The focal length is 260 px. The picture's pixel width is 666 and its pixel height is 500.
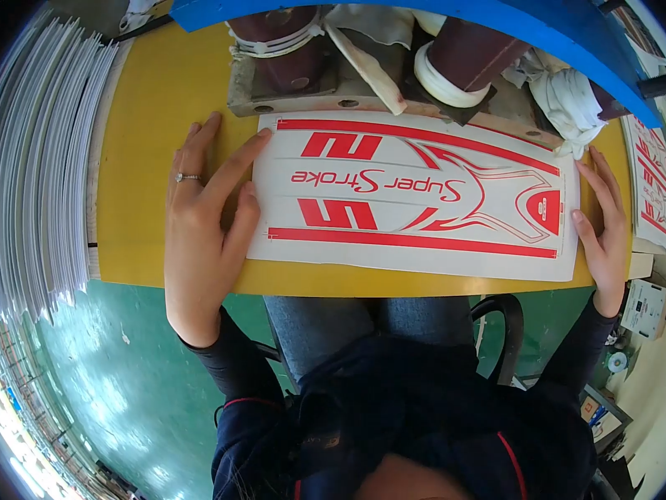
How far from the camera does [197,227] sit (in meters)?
0.15

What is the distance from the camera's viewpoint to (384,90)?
12.4cm

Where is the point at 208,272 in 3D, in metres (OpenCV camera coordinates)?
(-0.086, 0.015, 0.161)

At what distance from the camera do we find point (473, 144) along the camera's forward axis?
0.579ft

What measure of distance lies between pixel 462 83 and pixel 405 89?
0.04 m

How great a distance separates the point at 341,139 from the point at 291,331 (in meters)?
0.35

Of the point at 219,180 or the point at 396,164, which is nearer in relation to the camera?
the point at 219,180

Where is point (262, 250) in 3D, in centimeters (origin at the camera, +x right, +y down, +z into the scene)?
(-5.4, 0.0, 19.0)

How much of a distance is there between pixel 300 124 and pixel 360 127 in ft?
0.15

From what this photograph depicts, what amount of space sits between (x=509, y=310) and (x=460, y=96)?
1.377 feet

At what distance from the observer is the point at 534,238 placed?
18.1 centimetres

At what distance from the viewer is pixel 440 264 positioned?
18.8cm

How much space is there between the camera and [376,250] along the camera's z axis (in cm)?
18.9

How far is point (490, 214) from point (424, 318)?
262 mm

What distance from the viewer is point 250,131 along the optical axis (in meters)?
0.19

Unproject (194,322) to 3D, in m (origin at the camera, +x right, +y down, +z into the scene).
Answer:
(-0.108, 0.055, 0.170)

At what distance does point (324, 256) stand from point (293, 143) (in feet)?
0.29

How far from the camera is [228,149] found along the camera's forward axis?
19.0cm

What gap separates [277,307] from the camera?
1.423ft
